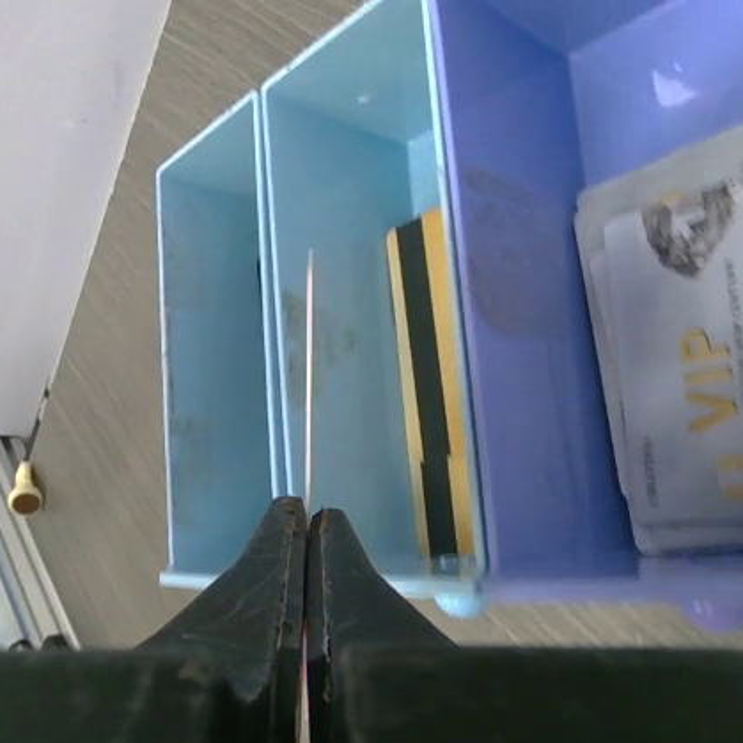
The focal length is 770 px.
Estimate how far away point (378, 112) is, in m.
0.267
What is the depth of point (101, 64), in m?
0.517
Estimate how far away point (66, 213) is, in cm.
56.8
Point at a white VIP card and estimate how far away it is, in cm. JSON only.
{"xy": [720, 447], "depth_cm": 19.3}
